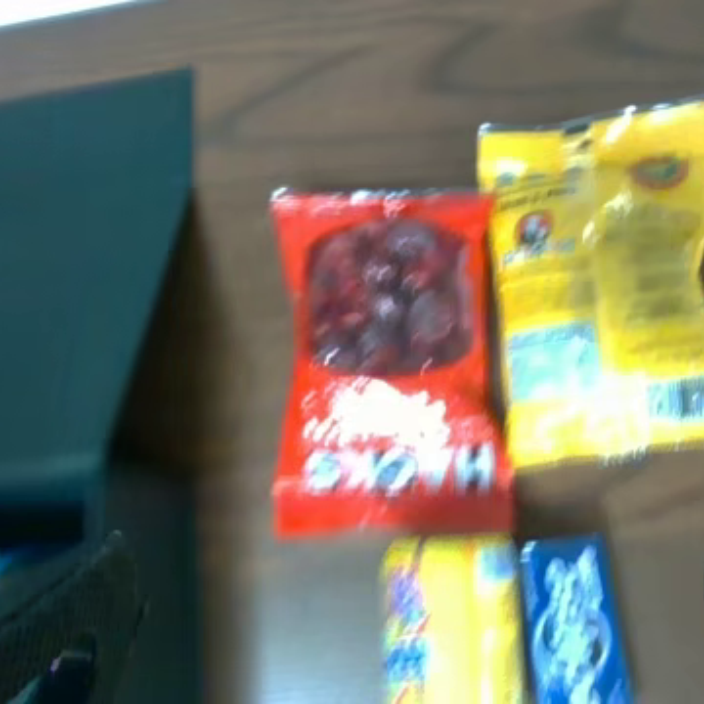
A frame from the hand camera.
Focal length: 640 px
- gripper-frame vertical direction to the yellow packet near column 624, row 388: Down.
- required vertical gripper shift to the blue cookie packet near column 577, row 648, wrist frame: 6.0 in down.
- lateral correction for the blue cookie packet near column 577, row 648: Right.
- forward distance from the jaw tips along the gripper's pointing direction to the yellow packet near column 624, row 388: 6.7 in.
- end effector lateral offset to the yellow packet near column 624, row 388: 3.5 in right.
